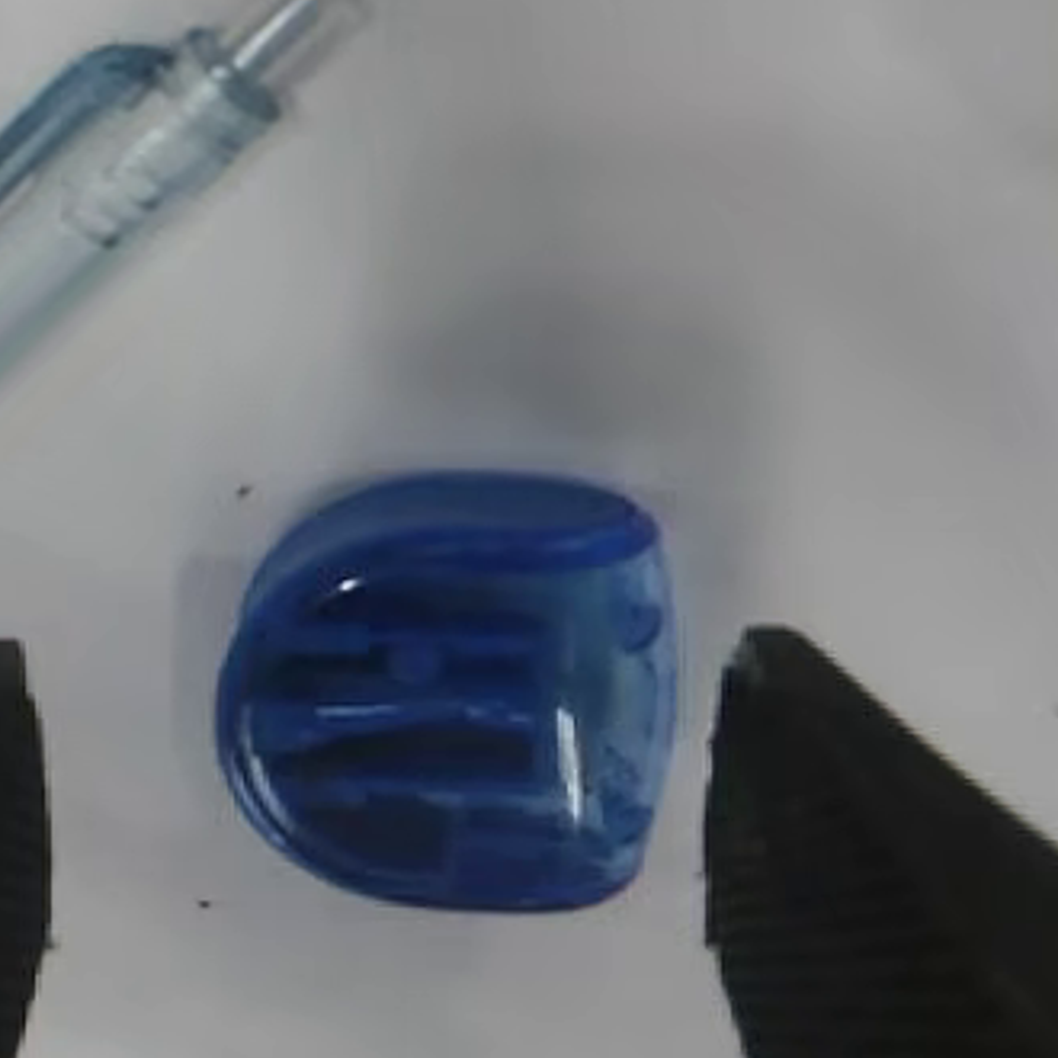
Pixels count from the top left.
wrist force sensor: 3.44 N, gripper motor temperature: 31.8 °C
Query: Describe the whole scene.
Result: A rounded, translucent blue object with dark parts inside rests on a plain whitish-grey surface. Black ridged gripper fingers are on either side of it, and a clear bluish pen-like item enters from the top left. There are a few tiny dark specks and soft shadows on the surface.
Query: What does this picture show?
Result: A blue see-through pencil sharpener sits on a pale surface between two black gripper fingers, with part of a clear pen in the corner.
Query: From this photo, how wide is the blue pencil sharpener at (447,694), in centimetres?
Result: 4.1 cm
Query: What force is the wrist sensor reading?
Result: 3.44 N
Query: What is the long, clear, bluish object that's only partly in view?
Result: It looks like a pen or mechanical pencil with a clear barrel and a clip.
